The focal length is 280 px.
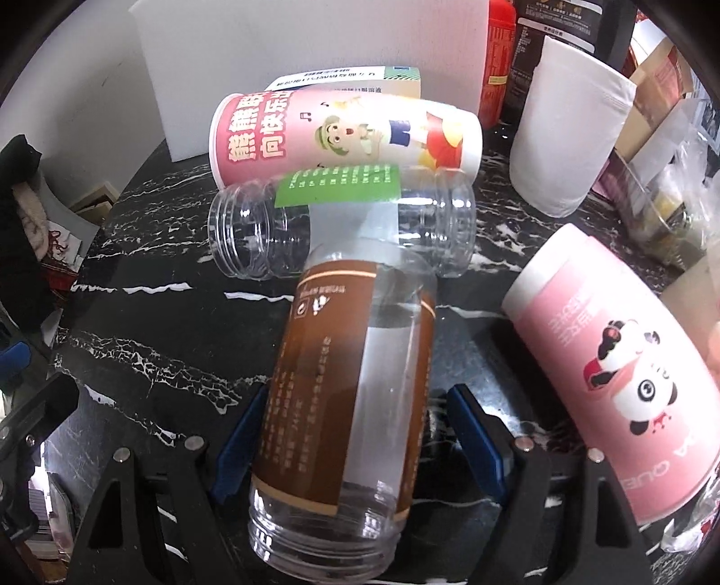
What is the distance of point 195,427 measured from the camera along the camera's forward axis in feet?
0.437

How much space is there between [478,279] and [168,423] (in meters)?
0.213

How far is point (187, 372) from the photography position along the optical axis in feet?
0.486

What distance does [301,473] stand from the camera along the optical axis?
6.8 cm

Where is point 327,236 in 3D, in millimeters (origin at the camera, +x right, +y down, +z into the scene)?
(-13, -33, 117)

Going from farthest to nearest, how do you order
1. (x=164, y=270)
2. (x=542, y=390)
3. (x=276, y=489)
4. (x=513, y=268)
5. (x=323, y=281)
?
(x=164, y=270), (x=513, y=268), (x=542, y=390), (x=323, y=281), (x=276, y=489)

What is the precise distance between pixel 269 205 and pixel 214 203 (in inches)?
1.42

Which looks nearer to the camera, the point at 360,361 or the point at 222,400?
the point at 360,361

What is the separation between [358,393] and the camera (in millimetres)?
77

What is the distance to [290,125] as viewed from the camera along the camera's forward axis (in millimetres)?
128

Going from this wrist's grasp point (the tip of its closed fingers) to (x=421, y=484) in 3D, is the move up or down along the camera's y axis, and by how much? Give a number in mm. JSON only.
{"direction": "down", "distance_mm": 48}

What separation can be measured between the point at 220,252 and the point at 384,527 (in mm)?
137

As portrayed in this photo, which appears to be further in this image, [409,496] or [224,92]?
[224,92]

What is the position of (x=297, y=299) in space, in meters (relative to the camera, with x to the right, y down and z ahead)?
(-0.022, -0.004, 0.101)

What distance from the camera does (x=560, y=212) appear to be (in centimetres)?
16.7

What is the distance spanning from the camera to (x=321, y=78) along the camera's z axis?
156 millimetres

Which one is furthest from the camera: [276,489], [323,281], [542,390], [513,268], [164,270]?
[164,270]

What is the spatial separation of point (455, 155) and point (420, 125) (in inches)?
1.09

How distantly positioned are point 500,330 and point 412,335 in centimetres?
8.0

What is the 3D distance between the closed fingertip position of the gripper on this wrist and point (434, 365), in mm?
40

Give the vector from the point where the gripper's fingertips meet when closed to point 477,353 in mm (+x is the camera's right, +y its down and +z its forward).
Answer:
(63, -14, 8)

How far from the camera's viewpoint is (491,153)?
0.678 feet

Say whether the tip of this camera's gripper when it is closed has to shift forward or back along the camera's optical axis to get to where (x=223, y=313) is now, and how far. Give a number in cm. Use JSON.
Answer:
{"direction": "forward", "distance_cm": 3.3}

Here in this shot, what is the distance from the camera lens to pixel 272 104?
0.126 m

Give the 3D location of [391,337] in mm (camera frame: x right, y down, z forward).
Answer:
(10, 8, 86)

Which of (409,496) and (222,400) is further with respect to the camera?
(222,400)

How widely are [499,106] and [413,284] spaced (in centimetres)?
25.1
